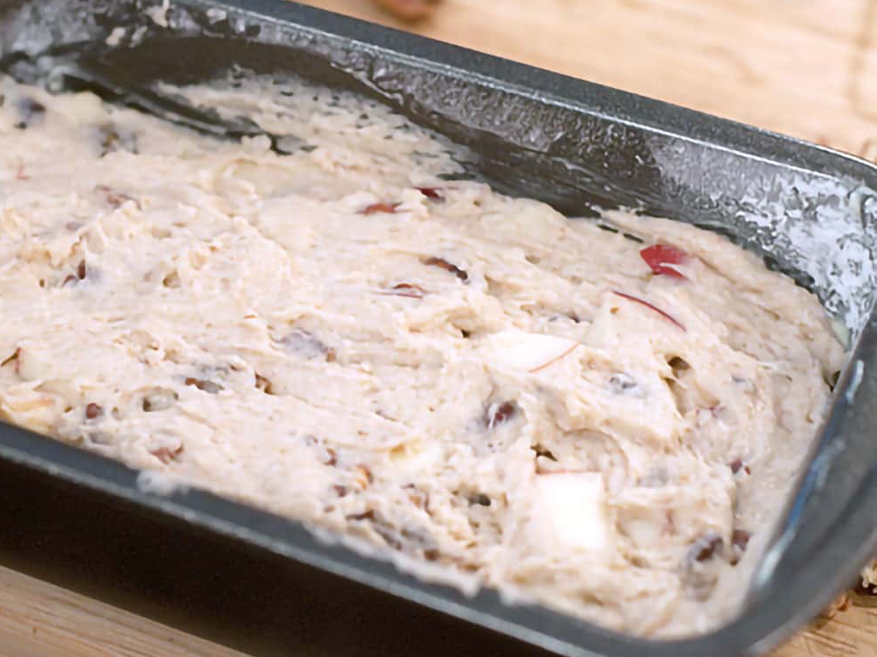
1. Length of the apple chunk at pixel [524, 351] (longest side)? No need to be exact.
I'd guess 2 centimetres.
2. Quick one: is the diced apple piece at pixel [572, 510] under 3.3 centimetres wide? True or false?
True.
